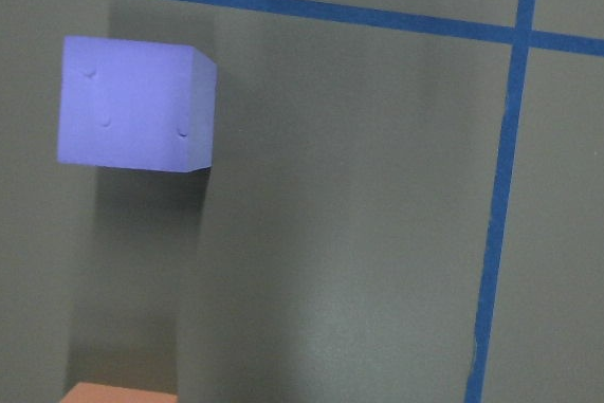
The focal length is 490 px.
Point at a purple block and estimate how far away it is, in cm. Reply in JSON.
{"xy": [138, 98], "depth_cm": 23.4}
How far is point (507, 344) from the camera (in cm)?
30.3
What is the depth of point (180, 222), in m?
0.299
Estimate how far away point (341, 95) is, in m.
0.300
